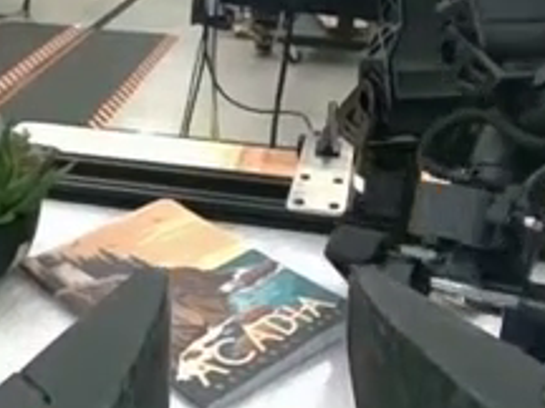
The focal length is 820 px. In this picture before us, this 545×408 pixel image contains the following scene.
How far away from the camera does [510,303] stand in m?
0.48

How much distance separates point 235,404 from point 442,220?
0.20 metres

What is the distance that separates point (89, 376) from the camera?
7.3 centimetres

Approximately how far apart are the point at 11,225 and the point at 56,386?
62.0 centimetres

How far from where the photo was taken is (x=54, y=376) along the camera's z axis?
0.238 feet

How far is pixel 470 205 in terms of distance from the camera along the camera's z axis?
1.613 feet

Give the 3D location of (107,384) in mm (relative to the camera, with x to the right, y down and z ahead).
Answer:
(-15, 16, 72)

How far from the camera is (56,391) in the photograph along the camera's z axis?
0.07m

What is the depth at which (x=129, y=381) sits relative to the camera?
0.237 feet

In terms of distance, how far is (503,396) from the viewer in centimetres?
7.3

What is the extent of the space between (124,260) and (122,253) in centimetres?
1.2

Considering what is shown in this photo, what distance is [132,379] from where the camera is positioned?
0.07 metres

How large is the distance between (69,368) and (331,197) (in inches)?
31.16

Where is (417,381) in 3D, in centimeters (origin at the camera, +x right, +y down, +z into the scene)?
(1.4, 1.8, 8.4)

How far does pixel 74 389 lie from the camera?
7.0 centimetres

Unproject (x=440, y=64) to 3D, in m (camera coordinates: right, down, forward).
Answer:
(0.122, -0.105, 0.618)

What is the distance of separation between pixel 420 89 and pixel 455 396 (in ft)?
1.85
